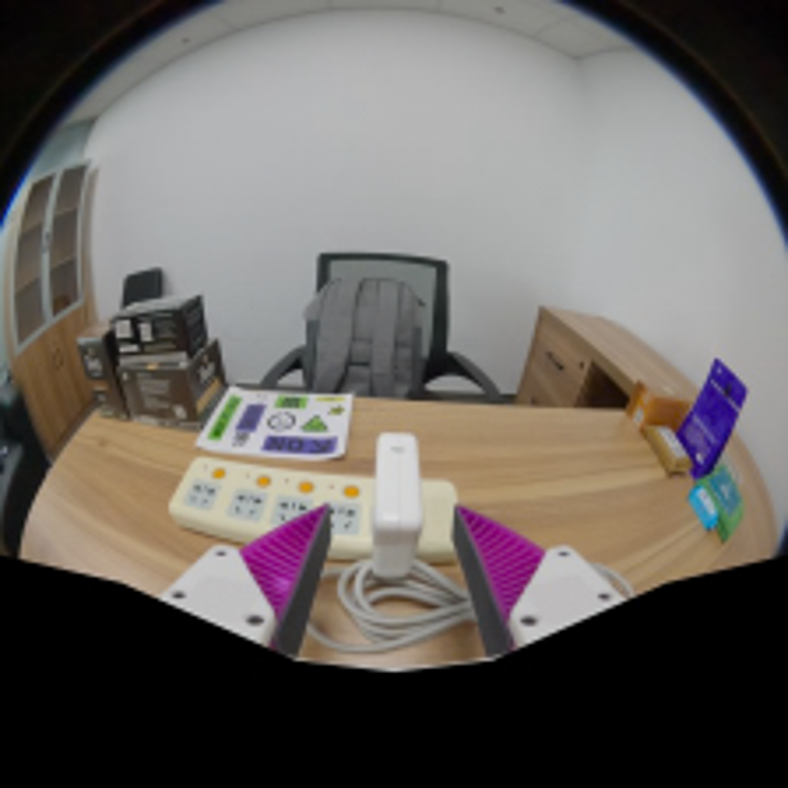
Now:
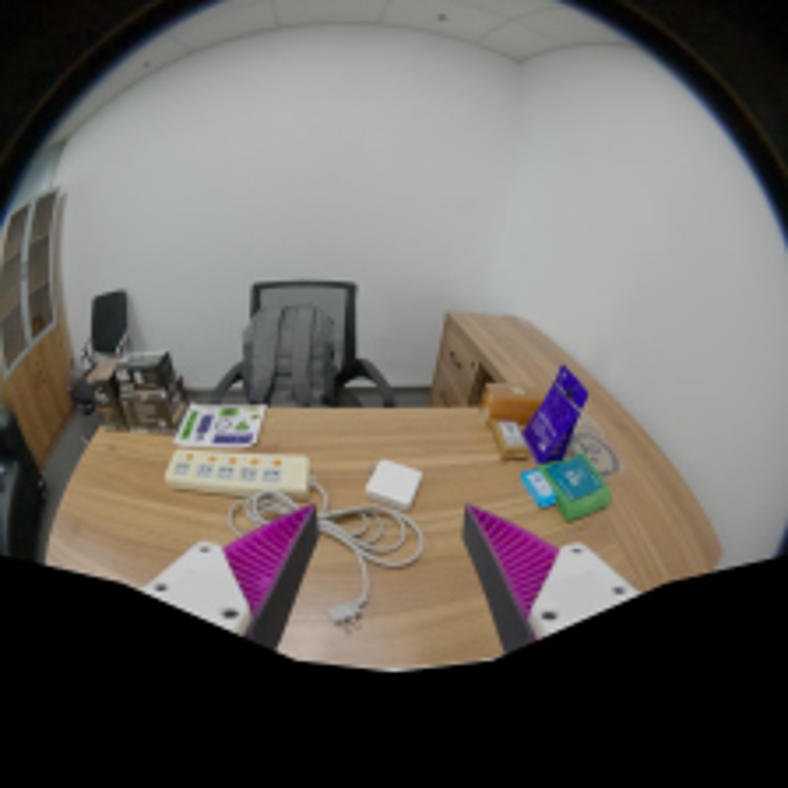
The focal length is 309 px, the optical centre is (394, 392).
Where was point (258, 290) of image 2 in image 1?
[326, 261]
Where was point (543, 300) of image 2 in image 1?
[635, 300]
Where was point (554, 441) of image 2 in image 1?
[712, 449]
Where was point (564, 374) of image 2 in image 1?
[719, 369]
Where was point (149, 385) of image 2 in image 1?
[162, 345]
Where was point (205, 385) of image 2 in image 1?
[249, 381]
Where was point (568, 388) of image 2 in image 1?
[724, 385]
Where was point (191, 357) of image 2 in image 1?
[238, 347]
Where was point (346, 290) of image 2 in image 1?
[435, 269]
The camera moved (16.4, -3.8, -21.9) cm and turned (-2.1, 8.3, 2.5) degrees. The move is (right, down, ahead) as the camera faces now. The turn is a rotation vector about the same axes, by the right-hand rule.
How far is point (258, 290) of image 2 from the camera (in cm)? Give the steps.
Match in image 1: (326, 261)
Lens distortion: too large to triangulate
Depth ≈ 104.0 cm
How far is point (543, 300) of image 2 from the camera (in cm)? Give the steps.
Match in image 1: (635, 300)
Lens distortion: too large to triangulate
Depth ≈ 134.1 cm
